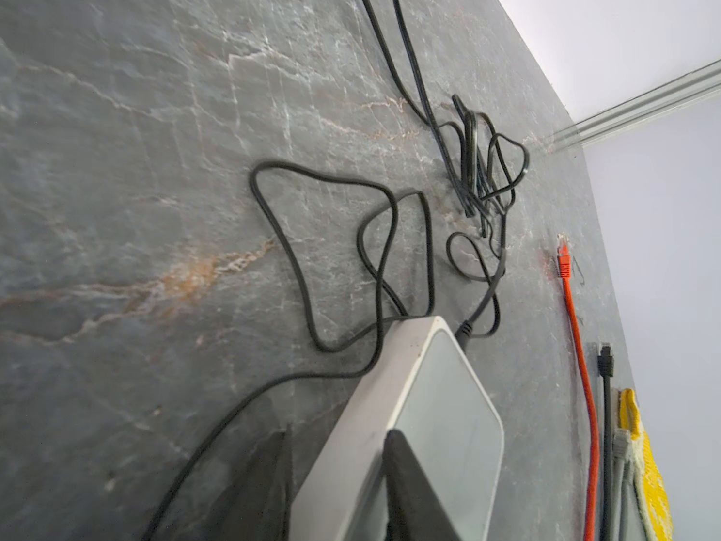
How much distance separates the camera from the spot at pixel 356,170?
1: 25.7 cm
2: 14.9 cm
2
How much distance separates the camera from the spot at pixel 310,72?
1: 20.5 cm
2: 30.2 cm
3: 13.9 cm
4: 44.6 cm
3
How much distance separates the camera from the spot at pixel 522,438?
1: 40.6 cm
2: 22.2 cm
2
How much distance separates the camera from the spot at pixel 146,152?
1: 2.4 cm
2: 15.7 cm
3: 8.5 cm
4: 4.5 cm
3
